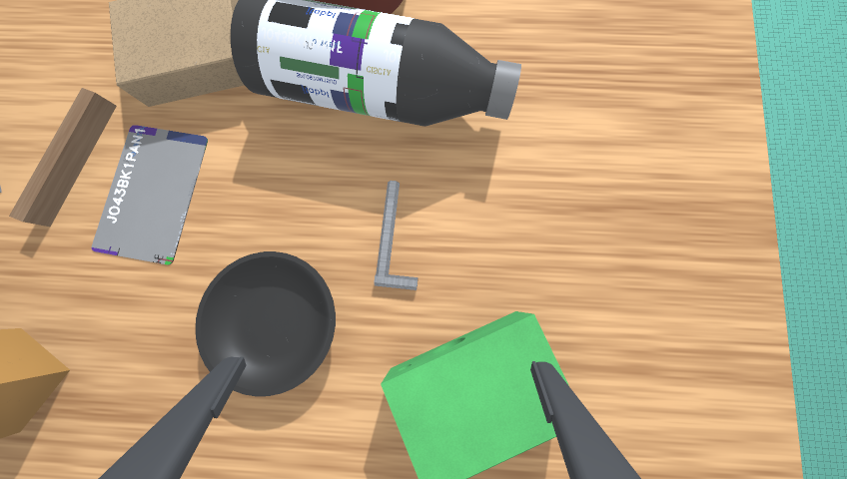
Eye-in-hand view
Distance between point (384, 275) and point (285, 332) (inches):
2.6
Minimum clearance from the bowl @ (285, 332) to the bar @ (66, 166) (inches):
4.8
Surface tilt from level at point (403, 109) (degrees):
76
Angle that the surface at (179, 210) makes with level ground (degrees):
0
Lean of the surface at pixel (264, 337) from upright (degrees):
90
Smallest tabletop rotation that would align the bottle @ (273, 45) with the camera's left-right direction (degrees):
13
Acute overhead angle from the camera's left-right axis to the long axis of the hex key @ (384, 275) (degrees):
84
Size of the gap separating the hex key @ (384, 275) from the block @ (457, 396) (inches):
1.4
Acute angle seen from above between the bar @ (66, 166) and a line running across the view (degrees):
69
